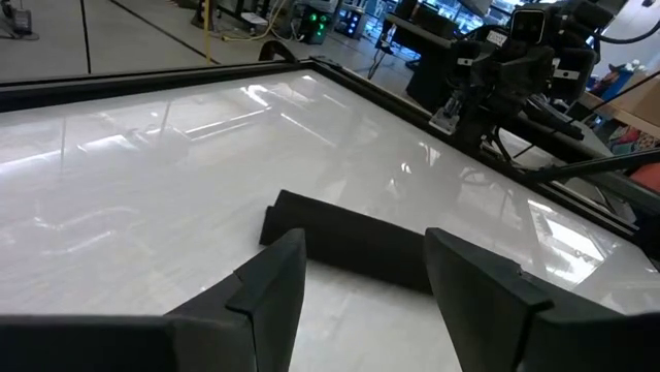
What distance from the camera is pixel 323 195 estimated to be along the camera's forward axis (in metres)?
0.36

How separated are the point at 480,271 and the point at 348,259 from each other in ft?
0.71

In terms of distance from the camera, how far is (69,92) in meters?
0.34

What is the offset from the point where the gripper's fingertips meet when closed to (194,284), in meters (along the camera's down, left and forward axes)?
(0.046, 0.105, 0.119)

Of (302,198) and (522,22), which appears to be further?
(522,22)

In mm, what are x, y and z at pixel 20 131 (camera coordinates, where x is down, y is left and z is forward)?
(-49, 265, 279)

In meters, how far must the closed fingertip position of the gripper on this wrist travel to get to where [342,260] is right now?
0.18

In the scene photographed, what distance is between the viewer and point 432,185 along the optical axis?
49.9 cm

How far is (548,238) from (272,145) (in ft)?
1.41

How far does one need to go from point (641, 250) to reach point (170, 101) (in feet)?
2.67

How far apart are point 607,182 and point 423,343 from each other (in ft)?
2.09

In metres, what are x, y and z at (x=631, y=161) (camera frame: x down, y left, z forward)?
(-0.050, -0.541, 0.598)

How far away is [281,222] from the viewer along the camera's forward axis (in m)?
0.27

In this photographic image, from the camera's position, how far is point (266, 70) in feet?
2.04

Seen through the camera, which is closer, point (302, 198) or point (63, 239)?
point (63, 239)

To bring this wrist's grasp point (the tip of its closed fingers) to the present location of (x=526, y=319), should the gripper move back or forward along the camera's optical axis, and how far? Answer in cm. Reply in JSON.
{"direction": "back", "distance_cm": 5.2}

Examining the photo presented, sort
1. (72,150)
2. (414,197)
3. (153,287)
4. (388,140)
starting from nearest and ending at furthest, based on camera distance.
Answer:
(153,287)
(72,150)
(414,197)
(388,140)

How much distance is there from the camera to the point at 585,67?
1.449 feet

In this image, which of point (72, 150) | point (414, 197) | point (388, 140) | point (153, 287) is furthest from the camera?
point (388, 140)

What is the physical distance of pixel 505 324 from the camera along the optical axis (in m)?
0.06

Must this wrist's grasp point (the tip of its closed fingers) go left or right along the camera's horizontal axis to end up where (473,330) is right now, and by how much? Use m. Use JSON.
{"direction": "right", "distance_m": 0.022}

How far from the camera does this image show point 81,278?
0.664 feet

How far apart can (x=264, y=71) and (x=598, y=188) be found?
0.71m

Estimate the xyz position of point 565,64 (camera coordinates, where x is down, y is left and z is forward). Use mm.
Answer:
(-173, -322, 457)

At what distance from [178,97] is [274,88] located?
19.1 centimetres

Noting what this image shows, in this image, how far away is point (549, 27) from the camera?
473mm

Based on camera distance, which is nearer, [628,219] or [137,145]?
[137,145]
